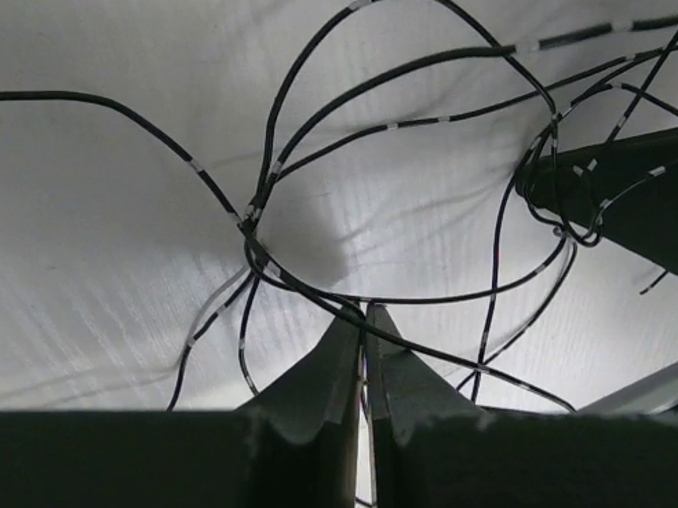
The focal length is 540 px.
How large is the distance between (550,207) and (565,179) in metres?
0.011

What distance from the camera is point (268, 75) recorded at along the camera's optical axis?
4.45 inches

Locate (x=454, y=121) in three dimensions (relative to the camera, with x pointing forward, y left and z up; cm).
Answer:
(13.6, -2.8, 3.3)

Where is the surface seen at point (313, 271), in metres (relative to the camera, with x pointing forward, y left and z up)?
(0.149, 0.008, -0.005)

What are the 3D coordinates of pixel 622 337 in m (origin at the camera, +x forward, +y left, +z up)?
(0.237, -0.126, -0.038)

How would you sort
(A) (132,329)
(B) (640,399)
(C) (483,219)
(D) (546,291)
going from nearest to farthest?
(A) (132,329)
(C) (483,219)
(D) (546,291)
(B) (640,399)

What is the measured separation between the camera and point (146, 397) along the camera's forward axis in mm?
154

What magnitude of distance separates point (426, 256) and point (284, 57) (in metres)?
0.074

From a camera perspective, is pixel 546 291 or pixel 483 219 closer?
pixel 483 219

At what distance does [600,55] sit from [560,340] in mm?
119

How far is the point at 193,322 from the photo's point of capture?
14.4 cm

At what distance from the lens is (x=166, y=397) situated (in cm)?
15.7

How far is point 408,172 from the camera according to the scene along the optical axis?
0.461 ft

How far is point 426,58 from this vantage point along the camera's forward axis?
12.3cm

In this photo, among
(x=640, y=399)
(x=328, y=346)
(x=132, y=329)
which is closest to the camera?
(x=328, y=346)

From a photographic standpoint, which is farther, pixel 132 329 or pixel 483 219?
pixel 483 219

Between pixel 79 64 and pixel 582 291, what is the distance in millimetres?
181

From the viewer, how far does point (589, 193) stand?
0.149 m

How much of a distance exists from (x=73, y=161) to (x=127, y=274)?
31 mm

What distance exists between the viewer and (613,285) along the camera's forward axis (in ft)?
0.686

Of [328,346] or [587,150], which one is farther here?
[587,150]

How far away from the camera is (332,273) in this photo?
152mm

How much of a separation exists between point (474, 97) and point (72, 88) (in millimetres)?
90
